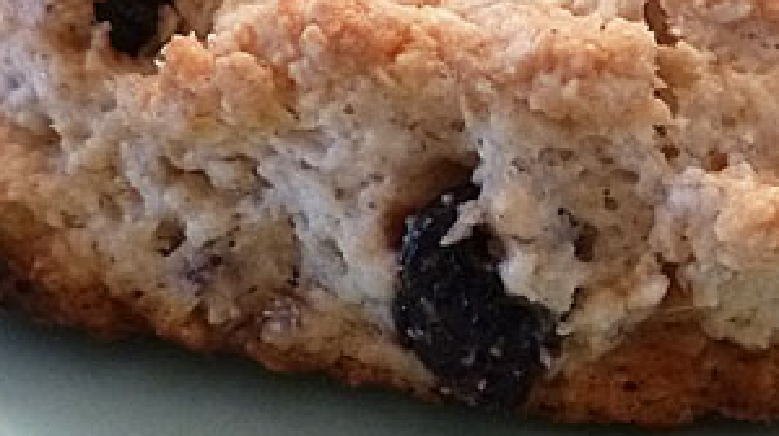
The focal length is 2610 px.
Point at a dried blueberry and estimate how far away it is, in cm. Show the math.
Position in the image: (466, 310)
Opposite edges: (419, 211), (512, 406)
Span in pixels = sqrt((512 - 419)^2 + (406 - 211)^2) = 216 px
Physical span: about 1.5 cm
Distance from the camera = focal length * physical span / span in pixels = 2610 * 1.5 / 216 = 18.1 cm
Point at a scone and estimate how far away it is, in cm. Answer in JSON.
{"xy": [559, 105], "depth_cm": 17.9}
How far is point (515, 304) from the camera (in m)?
0.18
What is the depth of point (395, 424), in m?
0.19
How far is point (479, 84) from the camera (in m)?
0.18
